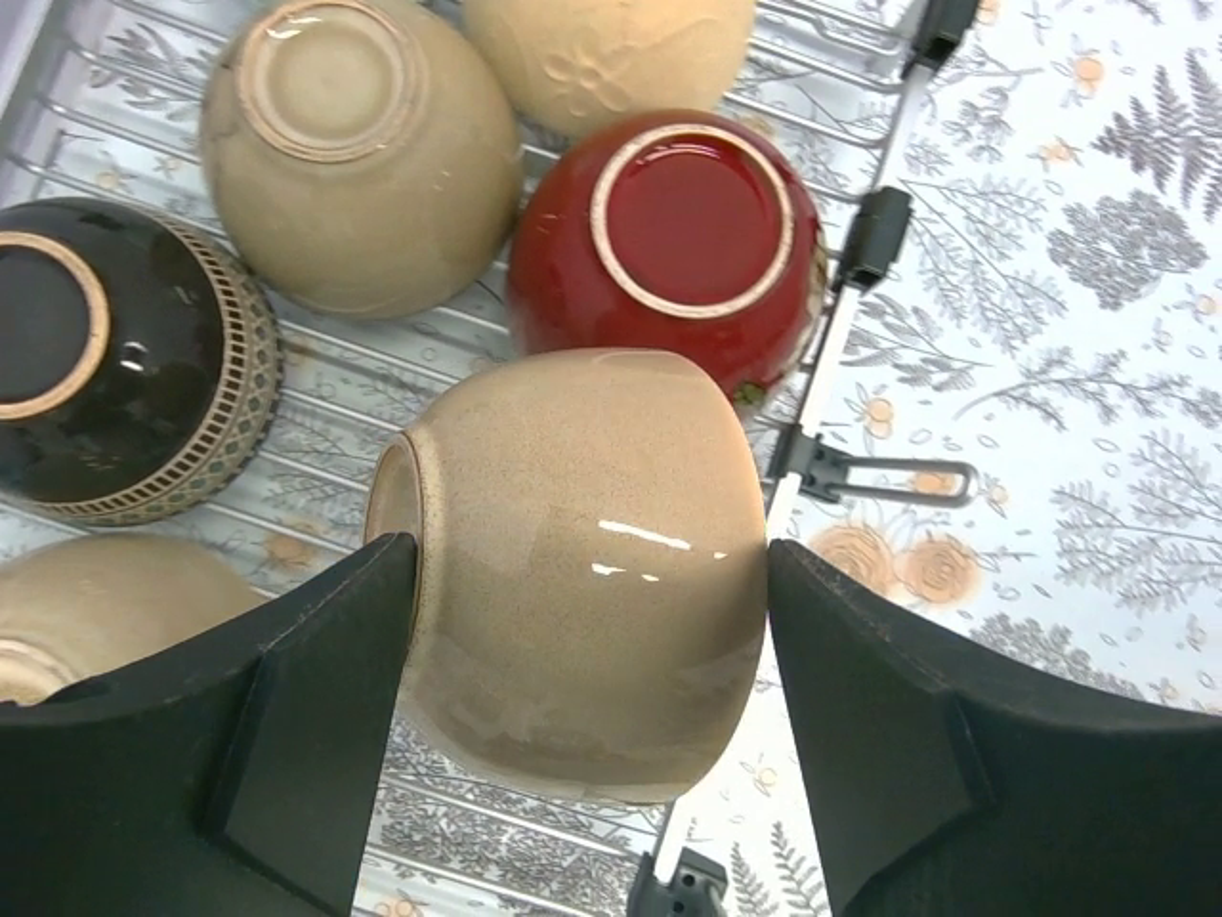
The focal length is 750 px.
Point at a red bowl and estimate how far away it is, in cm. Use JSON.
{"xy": [667, 239], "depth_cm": 21.6}
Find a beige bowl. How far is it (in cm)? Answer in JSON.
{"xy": [363, 153], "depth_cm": 21.7}
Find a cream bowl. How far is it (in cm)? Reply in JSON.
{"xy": [611, 48], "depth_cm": 24.2}
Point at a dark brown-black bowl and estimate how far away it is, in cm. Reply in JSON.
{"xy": [96, 363], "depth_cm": 20.7}
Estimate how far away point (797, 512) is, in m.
0.32
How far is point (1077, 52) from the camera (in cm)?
34.5
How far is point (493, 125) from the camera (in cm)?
24.7
